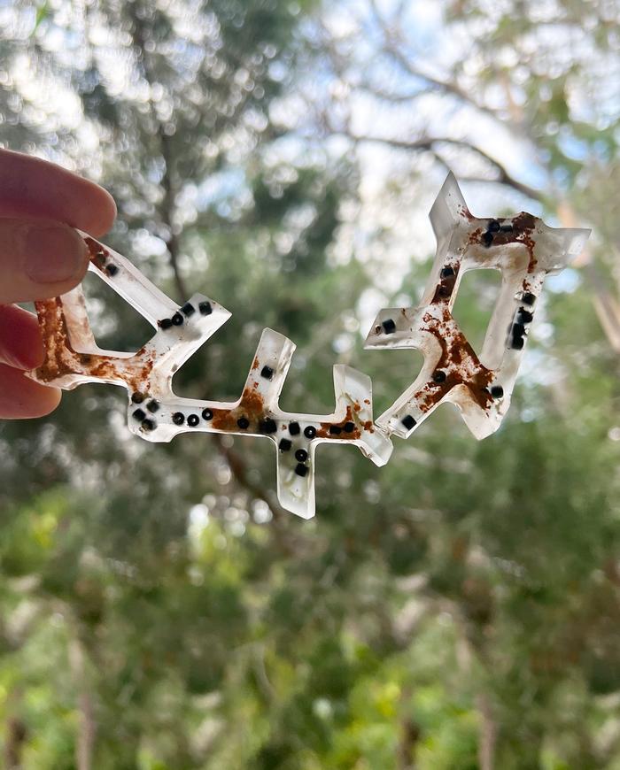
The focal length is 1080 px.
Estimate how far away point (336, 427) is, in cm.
22.6
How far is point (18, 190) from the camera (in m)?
0.224
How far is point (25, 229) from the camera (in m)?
0.215
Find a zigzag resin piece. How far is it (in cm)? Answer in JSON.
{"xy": [352, 387], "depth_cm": 22.7}
